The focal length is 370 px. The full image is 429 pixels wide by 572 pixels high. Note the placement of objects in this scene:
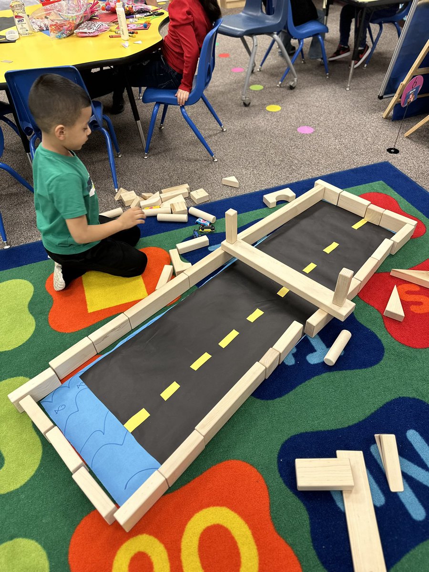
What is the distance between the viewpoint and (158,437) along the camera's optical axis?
1385 millimetres

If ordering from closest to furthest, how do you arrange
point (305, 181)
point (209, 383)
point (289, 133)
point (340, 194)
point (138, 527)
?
point (138, 527) → point (209, 383) → point (340, 194) → point (305, 181) → point (289, 133)

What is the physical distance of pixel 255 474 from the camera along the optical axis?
1.33m

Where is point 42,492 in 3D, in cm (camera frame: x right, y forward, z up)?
(-62, 132, -74)

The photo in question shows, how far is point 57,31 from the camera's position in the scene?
278 centimetres

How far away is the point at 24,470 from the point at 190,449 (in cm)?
64

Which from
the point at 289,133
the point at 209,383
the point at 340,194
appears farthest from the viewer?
the point at 289,133

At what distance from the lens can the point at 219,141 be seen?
10.4ft

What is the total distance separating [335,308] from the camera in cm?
160

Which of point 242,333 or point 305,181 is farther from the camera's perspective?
point 305,181

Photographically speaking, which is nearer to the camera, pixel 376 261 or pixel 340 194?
pixel 376 261

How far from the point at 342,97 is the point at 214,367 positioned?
337cm

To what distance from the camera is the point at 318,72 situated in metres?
4.18

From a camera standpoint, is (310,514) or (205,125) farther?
(205,125)

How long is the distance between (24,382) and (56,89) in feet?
4.01

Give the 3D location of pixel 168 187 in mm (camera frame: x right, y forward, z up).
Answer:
(-341, 2752, 738)

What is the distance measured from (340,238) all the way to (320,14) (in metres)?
3.44

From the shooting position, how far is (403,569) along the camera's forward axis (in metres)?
1.12

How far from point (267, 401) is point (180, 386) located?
361 millimetres

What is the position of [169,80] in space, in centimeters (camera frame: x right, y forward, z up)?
(-34, 283, 158)

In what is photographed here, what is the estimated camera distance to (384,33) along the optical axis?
16.1 feet

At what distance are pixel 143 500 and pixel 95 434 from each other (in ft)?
1.15

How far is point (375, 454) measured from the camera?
4.46ft
